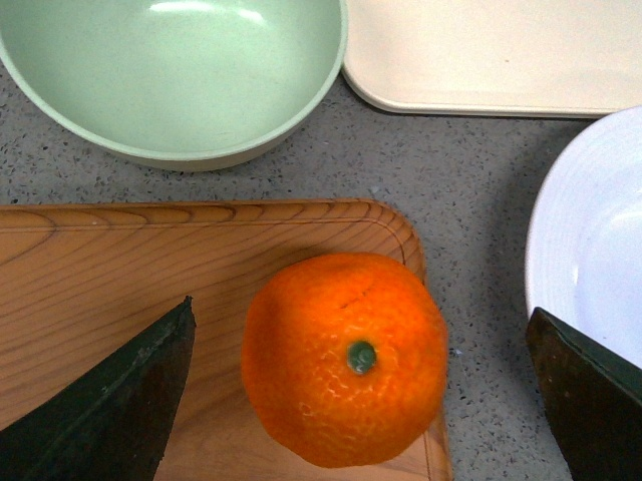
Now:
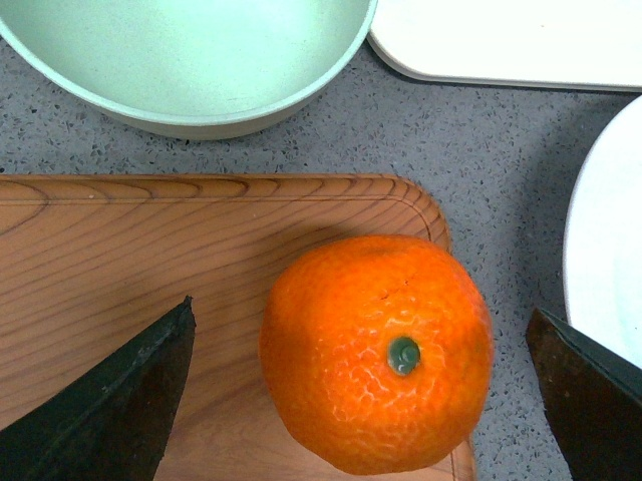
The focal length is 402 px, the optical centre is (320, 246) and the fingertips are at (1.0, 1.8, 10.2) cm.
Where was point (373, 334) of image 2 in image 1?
[334, 338]
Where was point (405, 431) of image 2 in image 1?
[363, 424]
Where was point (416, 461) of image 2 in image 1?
[375, 452]
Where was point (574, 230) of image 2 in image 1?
[535, 244]
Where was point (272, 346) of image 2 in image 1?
[250, 351]
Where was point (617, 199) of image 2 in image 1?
[576, 216]
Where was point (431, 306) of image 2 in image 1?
[386, 313]
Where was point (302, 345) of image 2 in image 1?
[273, 349]
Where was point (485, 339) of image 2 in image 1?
[435, 342]
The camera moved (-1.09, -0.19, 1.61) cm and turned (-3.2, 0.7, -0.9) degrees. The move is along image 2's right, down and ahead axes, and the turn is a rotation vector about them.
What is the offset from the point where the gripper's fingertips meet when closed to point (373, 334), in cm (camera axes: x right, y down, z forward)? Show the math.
Match in image 1: (334, 338)
Lens distortion: small
With the camera's turn undone = (334, 338) rotated by (3.2, -0.7, 0.9) degrees = (328, 315)
Shift in x = 328 − 373 = -45 px
Pixels from centre = 328 − 320 = 8 px
Depth = (focal length × move right − pixels from centre × move ahead) ÷ shift = (402 × (-1.09) − 8 × 1.61) ÷ (-45) = (-438.18 − 12.88) ÷ (-45) = -451.06 ÷ (-45) = 10.0 cm
Right of the camera = (x − centre x) × depth ÷ focal length = (373 − 320) × 10.0 ÷ 402 = 1.3 cm
Down from the camera = (y − centre y) × depth ÷ focal length = (334 − 246) × 10.0 ÷ 402 = 2.2 cm
Offset = (right, down, depth) − fingertips = (1.3, 2.2, 10.0) − (1.0, 1.8, 10.2) = (0.3, 0.4, -0.2) cm
Between the fingers? yes
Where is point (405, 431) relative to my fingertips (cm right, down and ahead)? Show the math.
Match in image 1: (363, 424)
Lens distortion: small
With the camera's turn undone = (363, 424) rotated by (3.2, -0.7, 0.9) degrees = (355, 398)
Shift in x = 355 − 405 = -50 px
Pixels from centre = 355 − 320 = 35 px
Depth = (focal length × move right − pixels from centre × move ahead) ÷ shift = (402 × (-1.09) − 35 × 1.61) ÷ (-50) = (-438.18 − 56.35) ÷ (-50) = -494.53 ÷ (-50) = 9.9 cm
Right of the camera = (x − centre x) × depth ÷ focal length = (405 − 320) × 9.9 ÷ 402 = 2.1 cm
Down from the camera = (y − centre y) × depth ÷ focal length = (431 − 246) × 9.9 ÷ 402 = 4.6 cm
Offset = (right, down, depth) − fingertips = (2.1, 4.6, 9.9) − (1.0, 1.8, 10.2) = (1.1, 2.8, -0.3) cm
Between the fingers? no
